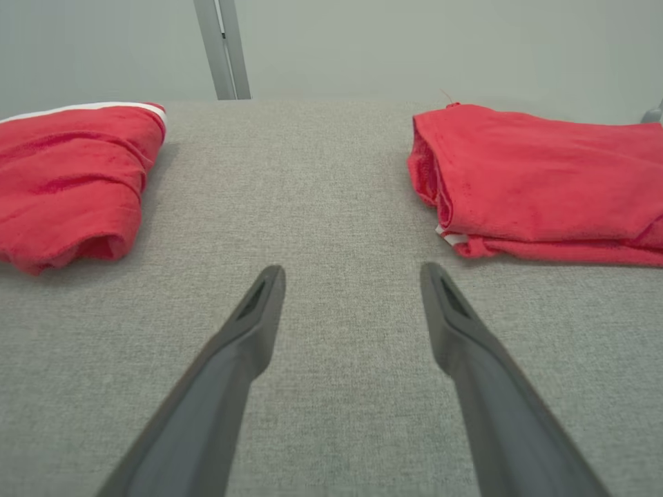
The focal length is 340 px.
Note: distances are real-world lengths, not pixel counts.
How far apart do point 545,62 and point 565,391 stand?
31.21 inches

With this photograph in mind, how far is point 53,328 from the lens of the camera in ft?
0.609

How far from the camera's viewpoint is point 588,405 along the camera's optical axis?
0.498 ft

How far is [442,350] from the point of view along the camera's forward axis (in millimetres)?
86

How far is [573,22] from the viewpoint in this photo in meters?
0.645

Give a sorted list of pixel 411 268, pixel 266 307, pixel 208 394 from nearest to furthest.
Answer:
pixel 208 394, pixel 266 307, pixel 411 268

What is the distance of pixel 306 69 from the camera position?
72.4 cm

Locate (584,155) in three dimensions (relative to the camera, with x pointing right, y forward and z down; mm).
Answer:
(175, 228, -64)

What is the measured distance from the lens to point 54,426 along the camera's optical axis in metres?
0.156

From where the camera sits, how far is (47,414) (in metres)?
0.159

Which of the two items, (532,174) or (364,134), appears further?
(364,134)

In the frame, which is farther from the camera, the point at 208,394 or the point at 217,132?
the point at 217,132

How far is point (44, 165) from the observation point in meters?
0.213

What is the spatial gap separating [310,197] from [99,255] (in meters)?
0.141

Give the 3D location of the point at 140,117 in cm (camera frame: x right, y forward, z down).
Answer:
(-15.1, 27.0, -10.4)

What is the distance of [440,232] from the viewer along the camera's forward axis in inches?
8.67

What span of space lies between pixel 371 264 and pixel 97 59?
2.675ft

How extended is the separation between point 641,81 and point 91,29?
1.165 metres

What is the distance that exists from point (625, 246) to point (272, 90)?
0.724 metres

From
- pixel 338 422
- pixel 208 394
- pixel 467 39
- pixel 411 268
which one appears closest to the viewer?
pixel 208 394

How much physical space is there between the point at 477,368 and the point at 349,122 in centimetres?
32.5

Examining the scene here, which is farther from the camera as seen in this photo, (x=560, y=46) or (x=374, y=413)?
(x=560, y=46)

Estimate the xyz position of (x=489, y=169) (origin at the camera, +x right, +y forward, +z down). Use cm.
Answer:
(10.2, 21.7, -5.1)
